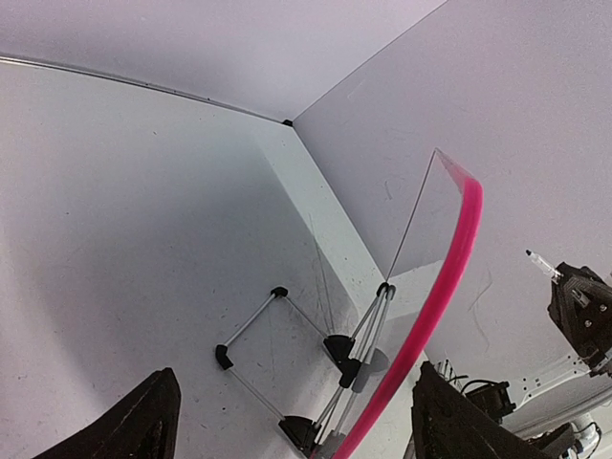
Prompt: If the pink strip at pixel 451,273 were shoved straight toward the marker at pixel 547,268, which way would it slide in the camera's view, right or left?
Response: Right.

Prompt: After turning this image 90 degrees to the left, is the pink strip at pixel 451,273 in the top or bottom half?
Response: Top.

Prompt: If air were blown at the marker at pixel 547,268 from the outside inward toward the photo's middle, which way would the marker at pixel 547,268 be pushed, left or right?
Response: Left.

